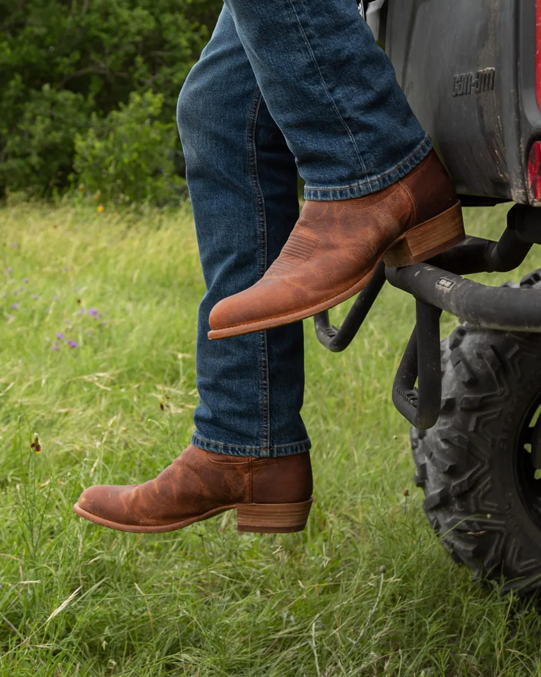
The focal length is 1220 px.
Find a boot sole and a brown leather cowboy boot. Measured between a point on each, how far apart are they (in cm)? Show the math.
Boot sole: pixel (392, 257), depth ≈ 135.2 cm
Brown leather cowboy boot: pixel (346, 250), depth ≈ 129.0 cm
Gap across the image ≈ 5.5 cm
Depth gap = 135.2 − 129.0 = 6.2 cm
Straight-line distance = √(gap across the image² + depth gap²) = √(5.5² + 6.2²) = 8.3 cm
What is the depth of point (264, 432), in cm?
149.1
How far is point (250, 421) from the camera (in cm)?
148.7
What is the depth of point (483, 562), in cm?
165.9
